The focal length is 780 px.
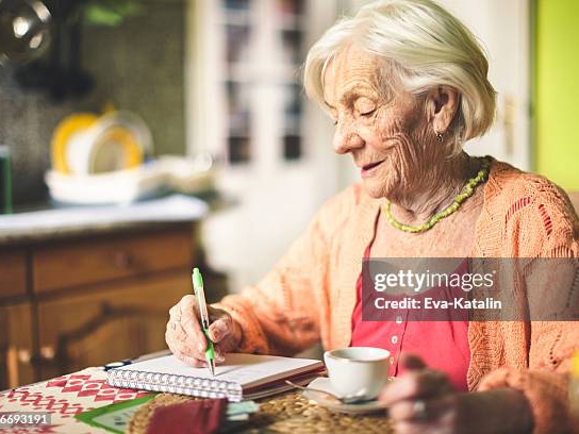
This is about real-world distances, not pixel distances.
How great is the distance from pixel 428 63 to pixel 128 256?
1458 mm

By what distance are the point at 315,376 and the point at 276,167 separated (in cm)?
314

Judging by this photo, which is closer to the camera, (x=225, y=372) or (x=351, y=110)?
(x=225, y=372)

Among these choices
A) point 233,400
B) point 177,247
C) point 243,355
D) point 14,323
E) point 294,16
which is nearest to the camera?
point 233,400

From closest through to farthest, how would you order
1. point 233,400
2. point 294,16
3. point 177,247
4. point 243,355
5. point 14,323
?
point 233,400
point 243,355
point 14,323
point 177,247
point 294,16

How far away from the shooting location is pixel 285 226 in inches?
176

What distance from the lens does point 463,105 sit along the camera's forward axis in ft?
4.80

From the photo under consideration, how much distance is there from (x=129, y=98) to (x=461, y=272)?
6.95ft

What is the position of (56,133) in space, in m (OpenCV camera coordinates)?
(-0.87, -0.31, 2.91)

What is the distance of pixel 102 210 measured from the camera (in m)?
2.65

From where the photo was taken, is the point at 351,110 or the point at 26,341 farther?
the point at 26,341

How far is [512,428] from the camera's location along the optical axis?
0.94 meters

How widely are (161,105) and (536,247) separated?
2317 millimetres

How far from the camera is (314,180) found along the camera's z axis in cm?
448

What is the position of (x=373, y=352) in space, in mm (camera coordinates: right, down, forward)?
(121, 196, 1122)

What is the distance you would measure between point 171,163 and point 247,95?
4.14ft

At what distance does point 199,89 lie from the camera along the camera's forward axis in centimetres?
383

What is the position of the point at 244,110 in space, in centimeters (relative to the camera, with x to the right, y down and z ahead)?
(-24, -58, 420)

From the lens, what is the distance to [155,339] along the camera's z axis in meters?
2.67

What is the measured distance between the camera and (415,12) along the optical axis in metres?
1.41

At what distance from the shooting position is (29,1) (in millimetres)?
2150

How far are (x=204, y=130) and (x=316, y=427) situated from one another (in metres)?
2.96

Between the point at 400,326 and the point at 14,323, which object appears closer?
the point at 400,326
